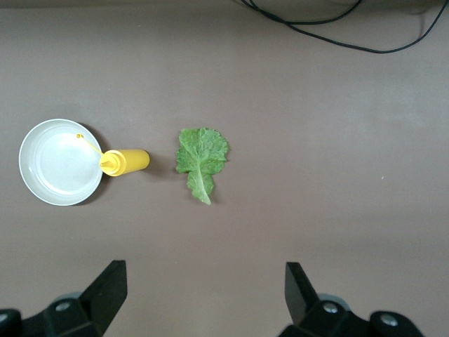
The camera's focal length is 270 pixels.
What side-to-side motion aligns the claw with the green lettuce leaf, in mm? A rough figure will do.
39 mm to the left, roughly.
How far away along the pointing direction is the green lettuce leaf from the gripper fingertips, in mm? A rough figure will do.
445 mm.
